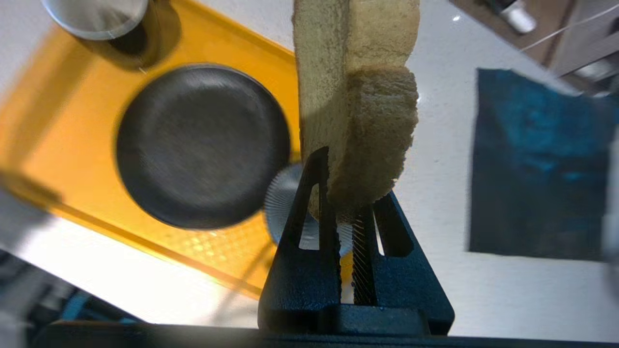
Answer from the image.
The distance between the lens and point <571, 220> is 41.7 cm.
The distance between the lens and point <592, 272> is 41.5 cm.
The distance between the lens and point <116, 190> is 35.1 cm.
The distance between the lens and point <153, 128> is 34.7 cm.
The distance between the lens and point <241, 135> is 35.8 cm.
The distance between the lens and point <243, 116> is 36.1 cm.
